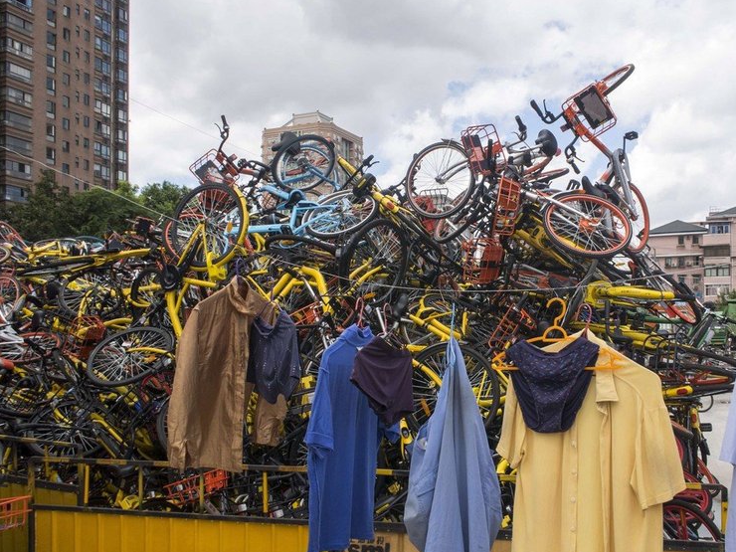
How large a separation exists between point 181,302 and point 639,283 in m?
4.94

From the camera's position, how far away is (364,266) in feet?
23.9

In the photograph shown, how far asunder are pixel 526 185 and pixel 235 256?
3.26 meters

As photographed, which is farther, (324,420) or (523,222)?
(523,222)

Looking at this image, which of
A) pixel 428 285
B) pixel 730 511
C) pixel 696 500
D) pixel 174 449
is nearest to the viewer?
pixel 730 511

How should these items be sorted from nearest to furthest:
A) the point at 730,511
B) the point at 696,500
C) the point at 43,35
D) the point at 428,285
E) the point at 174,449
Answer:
the point at 730,511 < the point at 174,449 < the point at 696,500 < the point at 428,285 < the point at 43,35

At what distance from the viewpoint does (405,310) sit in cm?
666

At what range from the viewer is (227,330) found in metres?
4.78

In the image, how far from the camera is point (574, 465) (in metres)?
3.57

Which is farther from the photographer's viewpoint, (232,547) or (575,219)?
(575,219)

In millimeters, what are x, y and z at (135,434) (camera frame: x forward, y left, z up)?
(6575, 2396, -1633)

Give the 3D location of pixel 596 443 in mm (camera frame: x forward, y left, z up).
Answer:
(3563, -1282, -939)

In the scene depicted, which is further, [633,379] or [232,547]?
[232,547]

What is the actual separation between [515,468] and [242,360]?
213 centimetres

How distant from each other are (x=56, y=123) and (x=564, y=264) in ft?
186

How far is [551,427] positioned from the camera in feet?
11.7

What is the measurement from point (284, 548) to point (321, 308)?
2492 mm

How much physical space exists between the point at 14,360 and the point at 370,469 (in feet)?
16.3

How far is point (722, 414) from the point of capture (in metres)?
13.9

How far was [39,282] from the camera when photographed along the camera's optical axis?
9554 millimetres

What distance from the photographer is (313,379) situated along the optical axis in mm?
6322

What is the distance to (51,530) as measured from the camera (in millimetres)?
5092

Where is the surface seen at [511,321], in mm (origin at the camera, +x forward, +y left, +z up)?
(6560, -1481, -472)
